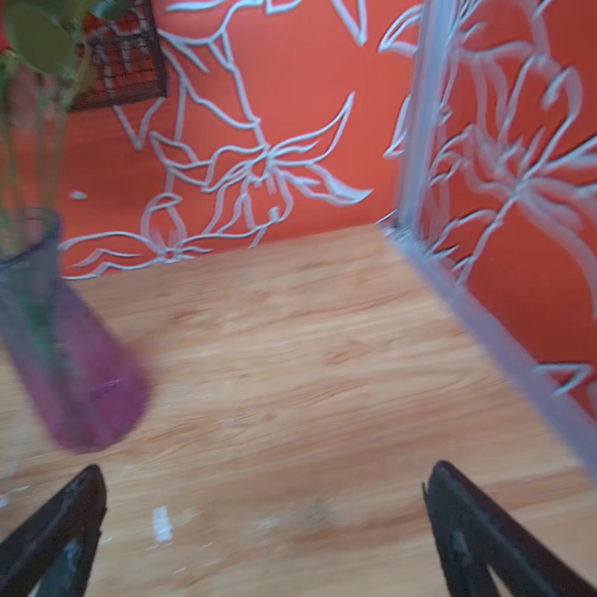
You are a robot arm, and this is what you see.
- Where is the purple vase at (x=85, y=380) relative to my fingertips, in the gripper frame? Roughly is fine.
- Shift 17 centimeters left, 13 centimeters down and 19 centimeters forward.
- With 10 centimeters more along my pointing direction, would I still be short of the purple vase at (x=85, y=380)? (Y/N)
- Y.
